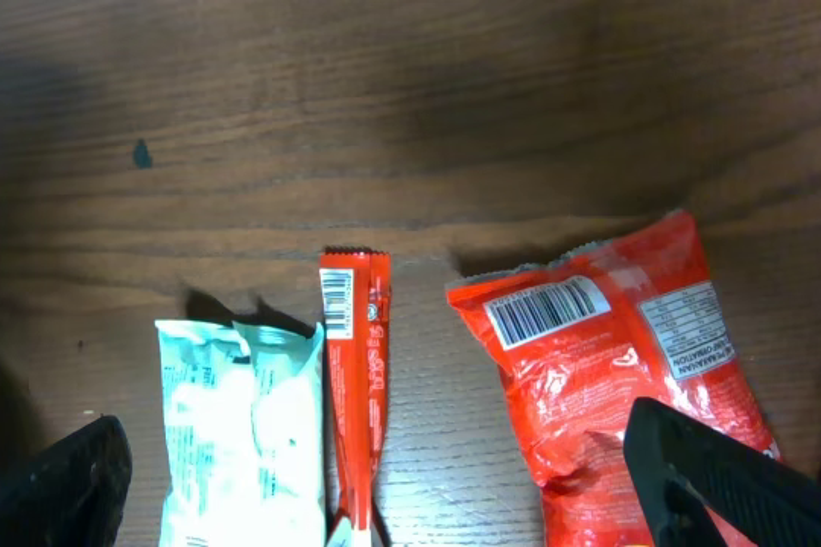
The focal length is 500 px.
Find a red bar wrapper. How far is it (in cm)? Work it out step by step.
Pixel: (598, 325)
Edge pixels: (514, 428), (733, 348)
Apparent size = sqrt((733 - 514)**2 + (428 - 348)**2) = 233 px
Real size ~ 8.8 cm
Distance = focal length * real size / apparent size = 500 * 8.8 / 233 = 18.9 cm
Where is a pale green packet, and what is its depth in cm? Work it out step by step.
Pixel: (239, 369)
Edge pixels: (165, 434), (320, 433)
Apparent size = sqrt((320 - 165)**2 + (434 - 433)**2) = 155 px
Real size ~ 7.0 cm
Distance = focal length * real size / apparent size = 500 * 7.0 / 155 = 22.6 cm
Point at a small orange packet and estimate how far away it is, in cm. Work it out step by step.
Pixel: (355, 271)
Edge pixels: (332, 398), (386, 398)
Apparent size = 386 - 332 = 54 px
Real size ~ 2.5 cm
Distance = focal length * real size / apparent size = 500 * 2.5 / 54 = 23.1 cm
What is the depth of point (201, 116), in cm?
25.2
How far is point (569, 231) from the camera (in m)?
0.226
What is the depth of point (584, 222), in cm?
22.5
